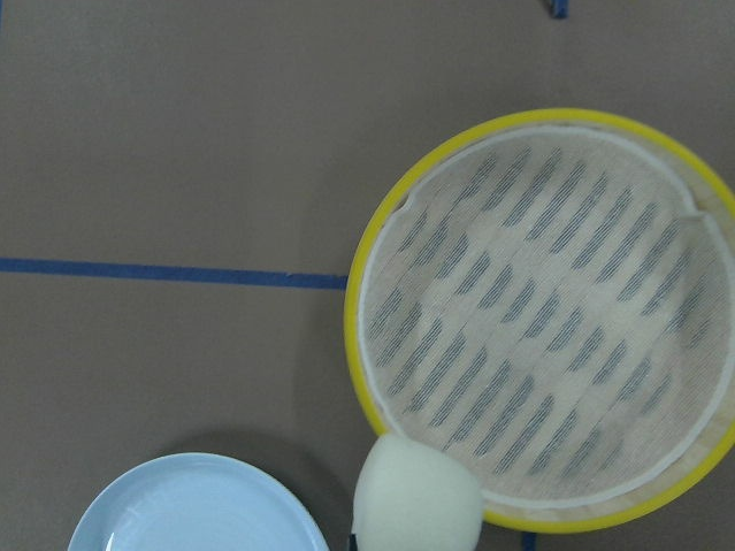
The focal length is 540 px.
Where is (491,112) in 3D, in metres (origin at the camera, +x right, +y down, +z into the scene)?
(0.080, -0.106, 0.347)

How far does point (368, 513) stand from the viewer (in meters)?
0.152

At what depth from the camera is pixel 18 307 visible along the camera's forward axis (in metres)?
0.378

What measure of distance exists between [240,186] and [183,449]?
18.2 cm

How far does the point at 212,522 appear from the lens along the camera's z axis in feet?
1.166

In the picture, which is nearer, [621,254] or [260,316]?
[621,254]

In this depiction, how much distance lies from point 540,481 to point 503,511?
3.0 cm

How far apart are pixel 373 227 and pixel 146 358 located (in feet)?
0.629

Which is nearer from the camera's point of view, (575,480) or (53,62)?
(575,480)

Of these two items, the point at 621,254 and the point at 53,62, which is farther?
the point at 53,62

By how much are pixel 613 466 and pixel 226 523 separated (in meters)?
0.247

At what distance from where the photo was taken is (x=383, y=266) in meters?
0.320

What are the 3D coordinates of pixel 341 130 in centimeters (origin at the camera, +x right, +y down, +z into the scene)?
(-1.8, -9.7, 35.8)

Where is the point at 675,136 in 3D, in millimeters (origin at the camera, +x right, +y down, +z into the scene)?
(193, -87, 334)

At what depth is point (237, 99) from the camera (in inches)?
14.43

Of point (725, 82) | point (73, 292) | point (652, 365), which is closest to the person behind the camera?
point (652, 365)

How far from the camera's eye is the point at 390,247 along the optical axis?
12.62 inches

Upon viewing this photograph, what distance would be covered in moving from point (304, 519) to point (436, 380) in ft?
0.395

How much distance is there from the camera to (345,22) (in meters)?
0.360

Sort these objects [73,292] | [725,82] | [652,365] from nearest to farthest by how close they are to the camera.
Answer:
[652,365]
[725,82]
[73,292]

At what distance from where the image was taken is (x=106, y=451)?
0.367 meters

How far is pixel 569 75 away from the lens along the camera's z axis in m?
0.343

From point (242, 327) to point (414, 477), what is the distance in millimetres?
228
